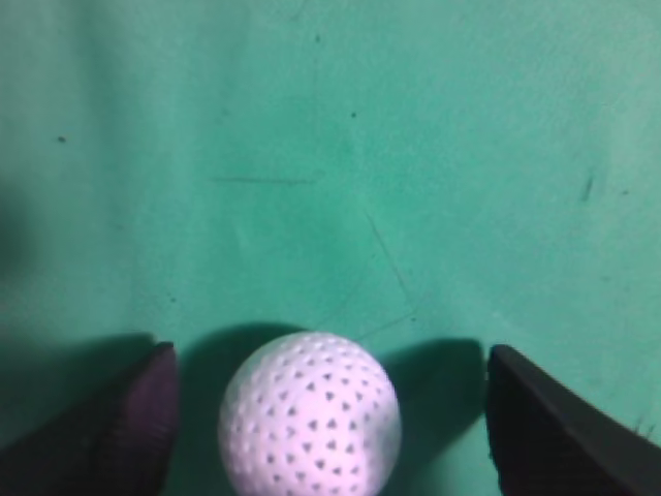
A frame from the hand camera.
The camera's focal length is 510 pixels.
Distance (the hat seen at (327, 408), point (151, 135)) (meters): Hat not visible.
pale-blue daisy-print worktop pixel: Not in view.
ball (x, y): (310, 412)
